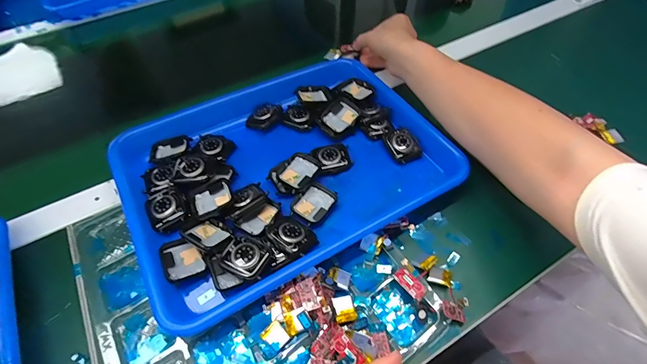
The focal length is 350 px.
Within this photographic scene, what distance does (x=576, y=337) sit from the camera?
0.612 metres

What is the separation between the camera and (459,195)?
1.325ft

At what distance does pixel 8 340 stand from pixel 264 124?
0.296 meters

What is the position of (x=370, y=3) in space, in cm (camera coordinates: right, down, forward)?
(20.3, -76.7, 149.1)

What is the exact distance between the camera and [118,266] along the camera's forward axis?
0.341 metres

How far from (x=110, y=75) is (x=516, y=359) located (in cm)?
122.4

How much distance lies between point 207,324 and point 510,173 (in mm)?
291

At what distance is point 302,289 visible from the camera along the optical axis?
301mm

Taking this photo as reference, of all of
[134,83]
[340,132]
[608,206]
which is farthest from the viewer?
[134,83]

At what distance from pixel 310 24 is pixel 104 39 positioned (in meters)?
1.273

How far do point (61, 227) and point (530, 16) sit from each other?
0.745m

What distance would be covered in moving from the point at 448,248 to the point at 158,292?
27.1cm

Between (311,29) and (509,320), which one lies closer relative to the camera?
(509,320)

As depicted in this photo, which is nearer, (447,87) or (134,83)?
(447,87)

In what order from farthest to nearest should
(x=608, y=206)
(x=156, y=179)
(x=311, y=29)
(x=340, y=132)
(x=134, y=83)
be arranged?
1. (x=311, y=29)
2. (x=134, y=83)
3. (x=340, y=132)
4. (x=156, y=179)
5. (x=608, y=206)

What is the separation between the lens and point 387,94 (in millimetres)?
432

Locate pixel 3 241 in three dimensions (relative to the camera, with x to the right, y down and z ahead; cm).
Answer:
(-30.0, 5.6, 32.6)

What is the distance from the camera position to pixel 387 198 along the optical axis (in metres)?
0.361

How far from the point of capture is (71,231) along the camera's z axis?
1.178ft

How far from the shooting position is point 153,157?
38.6 cm

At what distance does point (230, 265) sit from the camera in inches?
11.77

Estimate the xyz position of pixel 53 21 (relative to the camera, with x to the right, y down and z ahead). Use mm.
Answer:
(-473, -281, 607)
